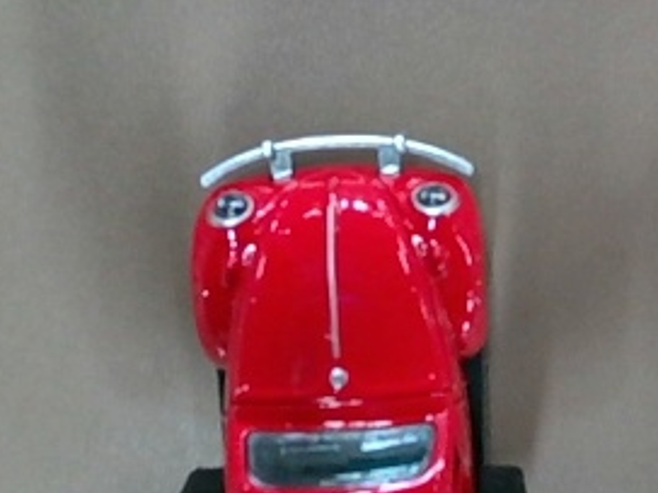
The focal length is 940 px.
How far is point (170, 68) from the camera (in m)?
0.155
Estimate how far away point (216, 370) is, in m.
0.162
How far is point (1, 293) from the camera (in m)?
0.159
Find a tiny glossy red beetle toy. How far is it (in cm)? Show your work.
Pixel: (337, 269)
Edges: (226, 435), (475, 435)
Apparent size = 475 - 226 = 249 px
Physical size ≈ 3.6 cm
Depth = focal length · physical size / apparent size = 940 · 3.6 / 249 = 13.6 cm
